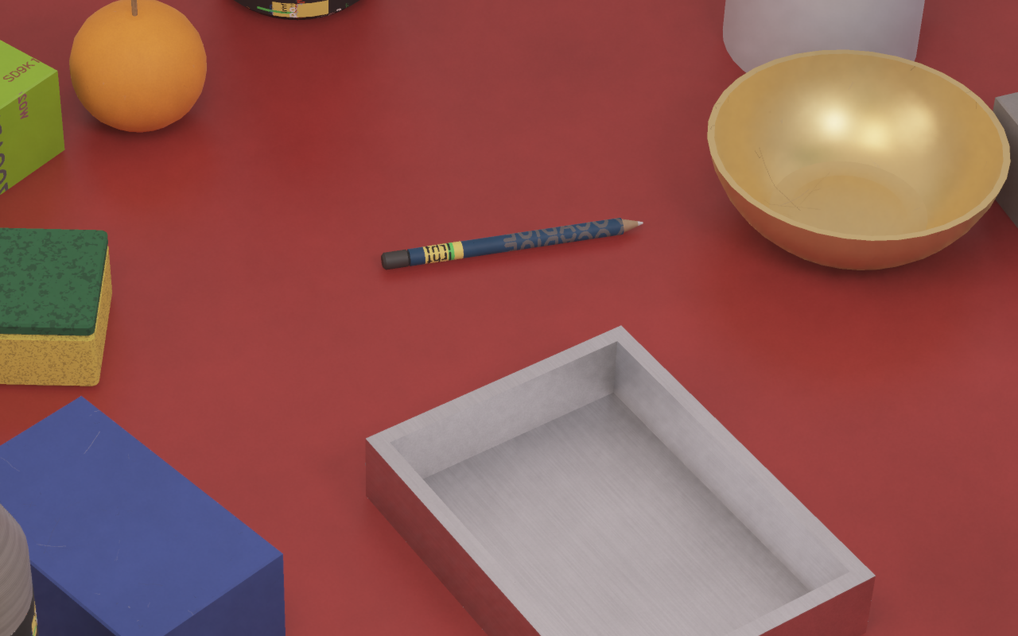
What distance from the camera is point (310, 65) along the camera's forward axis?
1358 millimetres

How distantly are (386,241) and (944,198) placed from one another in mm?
244

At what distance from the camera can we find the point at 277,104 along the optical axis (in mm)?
1336

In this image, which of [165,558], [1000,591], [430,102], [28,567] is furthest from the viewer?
[430,102]

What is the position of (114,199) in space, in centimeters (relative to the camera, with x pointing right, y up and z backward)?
(-17.1, 5.1, -128.3)

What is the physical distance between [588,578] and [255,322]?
0.647 ft

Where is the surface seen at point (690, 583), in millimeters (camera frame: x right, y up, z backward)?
(69, -101, -1123)

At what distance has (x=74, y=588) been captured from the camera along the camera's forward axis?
1.046 metres

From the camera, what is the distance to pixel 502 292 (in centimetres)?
124.6

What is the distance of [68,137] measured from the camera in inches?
51.73

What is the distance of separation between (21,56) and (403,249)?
0.616 ft

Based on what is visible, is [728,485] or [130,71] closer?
[728,485]

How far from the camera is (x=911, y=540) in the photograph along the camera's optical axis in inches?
45.18

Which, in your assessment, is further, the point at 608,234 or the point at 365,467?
the point at 608,234

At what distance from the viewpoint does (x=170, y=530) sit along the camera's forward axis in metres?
1.068

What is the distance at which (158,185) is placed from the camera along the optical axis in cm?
129.1

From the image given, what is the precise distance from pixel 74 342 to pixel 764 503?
28.3cm
